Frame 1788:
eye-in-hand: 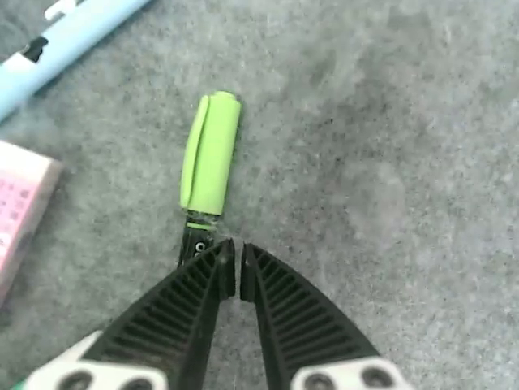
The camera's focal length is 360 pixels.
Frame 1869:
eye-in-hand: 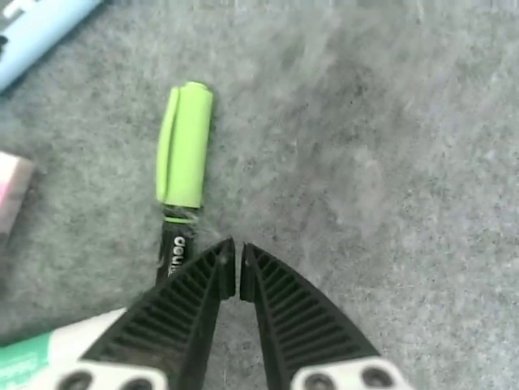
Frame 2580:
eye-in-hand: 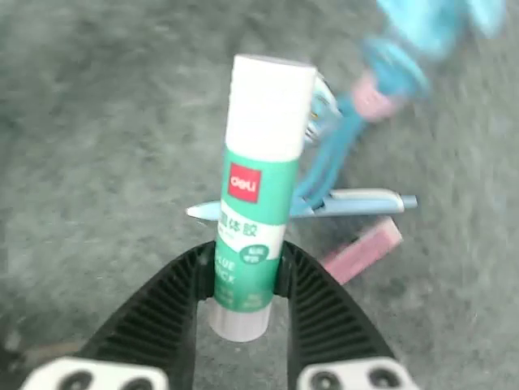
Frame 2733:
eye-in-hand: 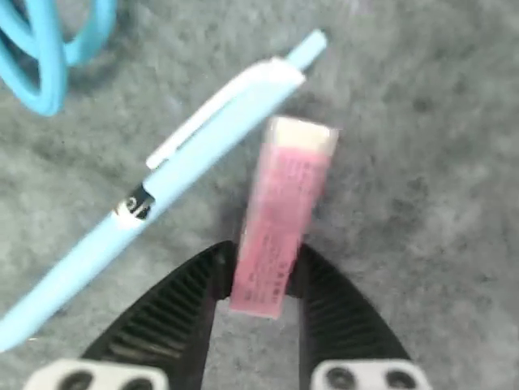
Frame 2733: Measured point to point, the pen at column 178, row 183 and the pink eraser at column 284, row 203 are 31 mm apart.
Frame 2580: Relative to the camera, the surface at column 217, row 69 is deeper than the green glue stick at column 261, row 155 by 111 mm.
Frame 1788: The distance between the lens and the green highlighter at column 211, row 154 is 119 mm.
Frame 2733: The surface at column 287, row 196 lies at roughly 101 mm from the camera.
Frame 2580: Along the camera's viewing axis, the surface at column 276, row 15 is 211 mm out.
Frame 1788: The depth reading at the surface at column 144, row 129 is 123 mm.
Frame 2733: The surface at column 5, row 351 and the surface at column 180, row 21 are 132 mm apart.
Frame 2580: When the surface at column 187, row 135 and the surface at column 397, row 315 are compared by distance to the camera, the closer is the surface at column 187, row 135.
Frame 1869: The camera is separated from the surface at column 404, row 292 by 150 mm.
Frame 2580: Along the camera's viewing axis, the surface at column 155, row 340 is 84 mm out.
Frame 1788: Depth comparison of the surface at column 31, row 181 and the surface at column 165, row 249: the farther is the surface at column 165, row 249.
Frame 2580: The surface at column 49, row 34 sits 193 mm from the camera.
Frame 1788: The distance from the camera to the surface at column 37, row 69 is 108 mm.
